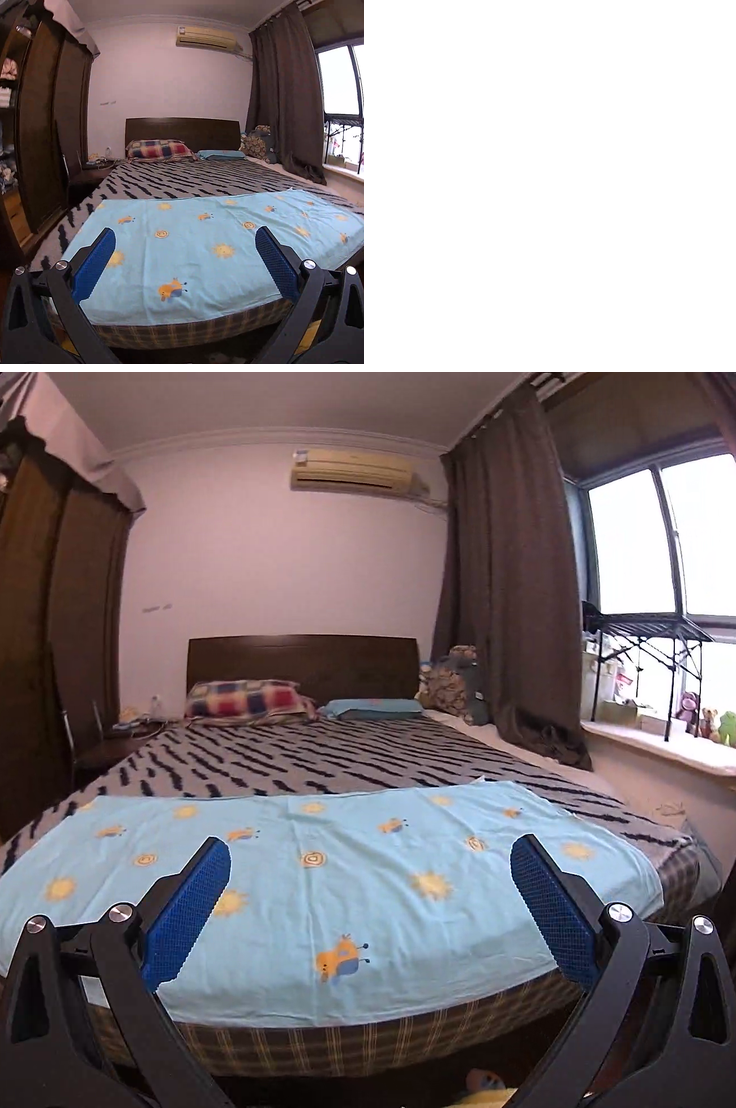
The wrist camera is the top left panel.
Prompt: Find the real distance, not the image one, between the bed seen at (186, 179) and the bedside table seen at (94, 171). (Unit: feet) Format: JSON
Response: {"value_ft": 3}

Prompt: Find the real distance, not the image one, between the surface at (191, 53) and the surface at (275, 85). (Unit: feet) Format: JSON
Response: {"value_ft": 4}

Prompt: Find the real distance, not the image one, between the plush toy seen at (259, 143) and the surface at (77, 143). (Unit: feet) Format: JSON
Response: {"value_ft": 7}

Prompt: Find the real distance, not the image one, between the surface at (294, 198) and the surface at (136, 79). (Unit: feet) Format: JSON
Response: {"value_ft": 7}

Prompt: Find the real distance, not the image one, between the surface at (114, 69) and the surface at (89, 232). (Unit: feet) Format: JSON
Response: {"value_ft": 7}

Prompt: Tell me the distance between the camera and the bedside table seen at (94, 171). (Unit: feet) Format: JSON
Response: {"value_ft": 5}

